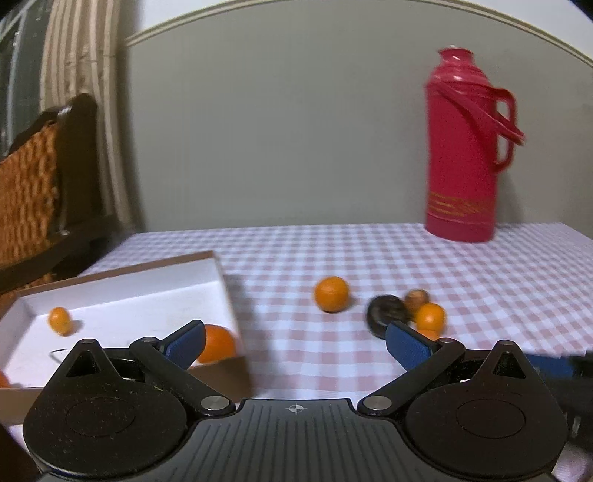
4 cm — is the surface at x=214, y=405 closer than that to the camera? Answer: no
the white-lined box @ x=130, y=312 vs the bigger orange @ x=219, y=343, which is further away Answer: the white-lined box
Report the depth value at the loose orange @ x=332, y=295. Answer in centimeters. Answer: about 27.3 cm
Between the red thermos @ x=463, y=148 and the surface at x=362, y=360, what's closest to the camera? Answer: the surface at x=362, y=360
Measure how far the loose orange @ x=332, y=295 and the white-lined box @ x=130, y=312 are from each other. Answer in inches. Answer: about 9.5 in
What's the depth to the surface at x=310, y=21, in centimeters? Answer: about 43.8 cm
